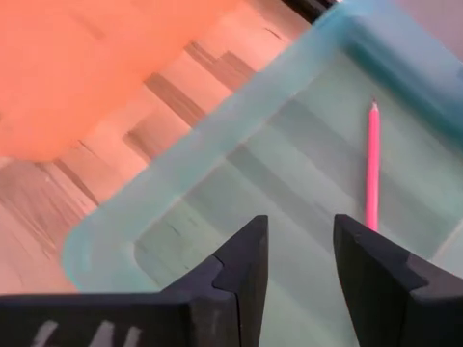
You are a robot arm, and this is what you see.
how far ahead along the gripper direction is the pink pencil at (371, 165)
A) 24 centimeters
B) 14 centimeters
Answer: B)
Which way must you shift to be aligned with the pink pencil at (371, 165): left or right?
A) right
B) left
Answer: A)
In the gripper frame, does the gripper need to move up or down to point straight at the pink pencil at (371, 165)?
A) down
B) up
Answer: A)
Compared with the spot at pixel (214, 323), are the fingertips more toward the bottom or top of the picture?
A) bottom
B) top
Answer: B)
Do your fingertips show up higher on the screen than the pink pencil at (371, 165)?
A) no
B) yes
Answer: A)
